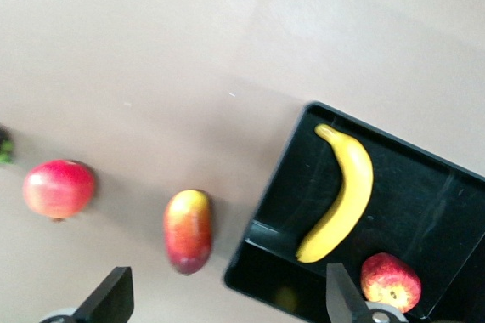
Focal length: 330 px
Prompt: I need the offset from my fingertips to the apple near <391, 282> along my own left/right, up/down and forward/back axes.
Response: I'd say 0.19 metres to the right, 0.14 metres down and 0.26 metres forward.

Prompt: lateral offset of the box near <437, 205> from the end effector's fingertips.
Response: Roughly 0.26 metres to the right.

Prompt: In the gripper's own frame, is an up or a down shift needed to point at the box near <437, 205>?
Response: To aim directly at the box near <437, 205>, the end effector must shift, in its own frame, down.

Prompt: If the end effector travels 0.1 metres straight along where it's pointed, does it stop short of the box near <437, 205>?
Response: Yes

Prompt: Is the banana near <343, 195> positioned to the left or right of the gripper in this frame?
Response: The answer is right.

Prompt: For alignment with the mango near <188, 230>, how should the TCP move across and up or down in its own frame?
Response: Aligning the claw with the mango near <188, 230> in the tool frame takes 0.07 metres to the left and 0.07 metres down.

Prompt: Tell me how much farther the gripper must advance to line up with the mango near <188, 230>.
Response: 0.26 metres ahead.

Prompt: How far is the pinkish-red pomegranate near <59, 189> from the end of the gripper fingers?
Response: About 0.37 metres from the pinkish-red pomegranate near <59, 189>.

